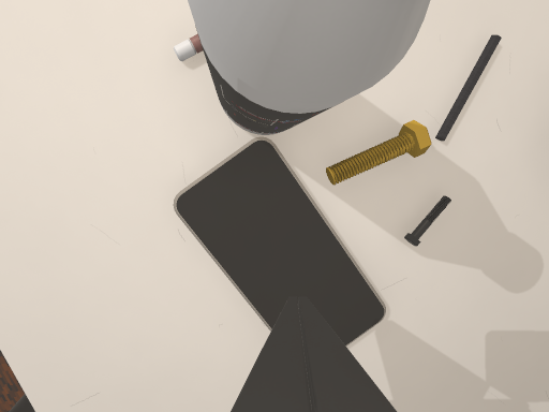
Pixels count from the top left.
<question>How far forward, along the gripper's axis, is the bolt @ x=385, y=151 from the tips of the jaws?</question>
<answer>8.6 centimeters.</answer>
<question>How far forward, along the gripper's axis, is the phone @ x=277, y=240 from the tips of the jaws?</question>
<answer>6.7 centimeters.</answer>
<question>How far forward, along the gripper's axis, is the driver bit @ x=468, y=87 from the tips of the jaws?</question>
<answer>11.3 centimeters.</answer>
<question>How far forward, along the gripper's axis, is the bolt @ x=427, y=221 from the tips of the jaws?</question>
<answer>8.2 centimeters.</answer>
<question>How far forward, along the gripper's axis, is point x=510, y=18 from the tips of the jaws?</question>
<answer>13.6 centimeters.</answer>
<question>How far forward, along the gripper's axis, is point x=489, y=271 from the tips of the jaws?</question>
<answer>8.1 centimeters.</answer>
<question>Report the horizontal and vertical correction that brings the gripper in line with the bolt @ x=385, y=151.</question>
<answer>Right 5.6 centimeters / up 3.5 centimeters.</answer>
